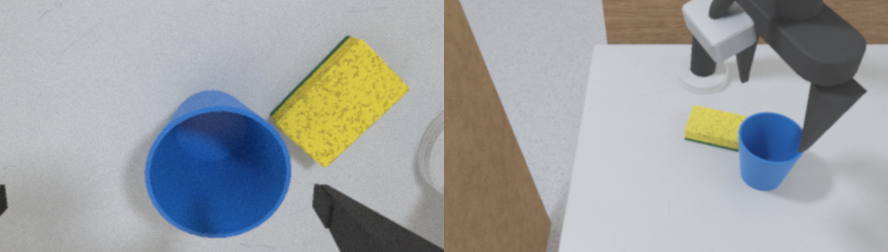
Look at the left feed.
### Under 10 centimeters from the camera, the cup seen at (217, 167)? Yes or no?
No

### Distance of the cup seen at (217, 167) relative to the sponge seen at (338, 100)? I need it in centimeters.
10.6 centimeters or so.

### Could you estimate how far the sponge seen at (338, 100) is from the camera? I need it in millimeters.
The camera is 287 millimeters from the sponge seen at (338, 100).

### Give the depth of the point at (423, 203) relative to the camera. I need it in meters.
0.358 meters.

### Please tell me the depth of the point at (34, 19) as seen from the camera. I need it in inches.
10.7 inches.

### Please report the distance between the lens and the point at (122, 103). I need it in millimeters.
I'd estimate 301 millimeters.

